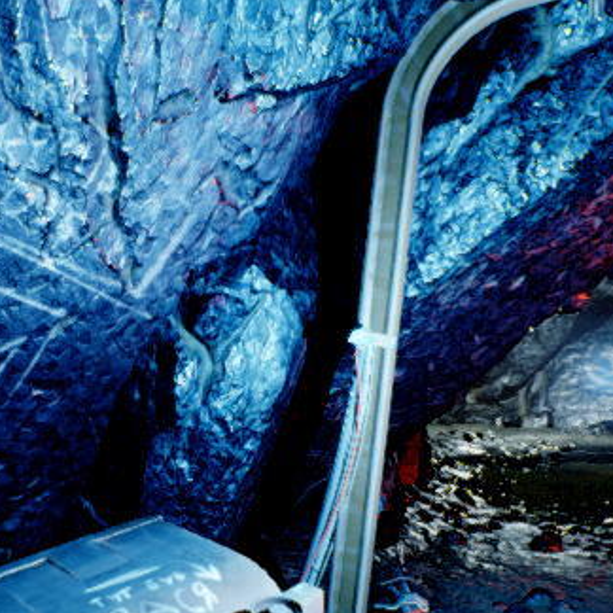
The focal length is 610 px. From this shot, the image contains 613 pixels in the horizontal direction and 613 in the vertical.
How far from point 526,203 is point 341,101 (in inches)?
46.6

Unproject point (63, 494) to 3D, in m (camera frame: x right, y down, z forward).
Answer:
(-1.59, 1.23, 3.63)

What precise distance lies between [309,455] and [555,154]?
102 inches

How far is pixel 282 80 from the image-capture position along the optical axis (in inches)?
124

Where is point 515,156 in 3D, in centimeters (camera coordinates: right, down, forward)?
(107, -76, 366)

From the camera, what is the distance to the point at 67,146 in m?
2.60

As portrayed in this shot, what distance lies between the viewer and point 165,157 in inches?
118

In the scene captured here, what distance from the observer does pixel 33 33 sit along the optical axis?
2.29 meters

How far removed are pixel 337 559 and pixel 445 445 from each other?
10924 mm

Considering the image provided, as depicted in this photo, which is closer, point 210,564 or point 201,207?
point 210,564

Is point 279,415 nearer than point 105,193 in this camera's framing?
No

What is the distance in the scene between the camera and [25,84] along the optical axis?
7.78 feet

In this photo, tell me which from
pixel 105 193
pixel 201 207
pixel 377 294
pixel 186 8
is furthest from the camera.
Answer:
pixel 377 294

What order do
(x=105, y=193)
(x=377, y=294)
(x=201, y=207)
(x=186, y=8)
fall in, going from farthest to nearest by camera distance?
(x=377, y=294)
(x=201, y=207)
(x=105, y=193)
(x=186, y=8)

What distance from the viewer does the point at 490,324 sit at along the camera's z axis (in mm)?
4598

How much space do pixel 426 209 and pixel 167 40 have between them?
178 cm

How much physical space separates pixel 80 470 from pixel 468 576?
3.58 m

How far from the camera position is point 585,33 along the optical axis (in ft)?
11.8

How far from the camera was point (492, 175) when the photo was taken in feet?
12.1

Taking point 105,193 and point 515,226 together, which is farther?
point 515,226

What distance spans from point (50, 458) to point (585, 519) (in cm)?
736

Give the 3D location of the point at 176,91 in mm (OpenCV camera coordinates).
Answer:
(-605, -946, 2854)

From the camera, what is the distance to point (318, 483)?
5204mm
